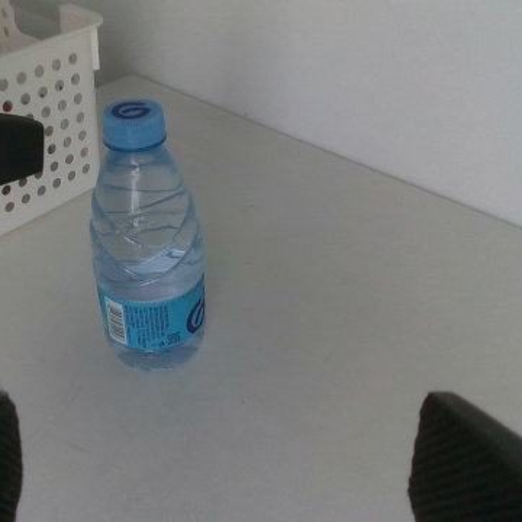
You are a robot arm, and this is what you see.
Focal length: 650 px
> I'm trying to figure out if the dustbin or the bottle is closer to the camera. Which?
The bottle
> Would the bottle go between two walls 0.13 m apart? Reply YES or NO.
YES
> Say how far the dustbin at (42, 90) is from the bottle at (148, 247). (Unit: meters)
Approx. 0.209 m
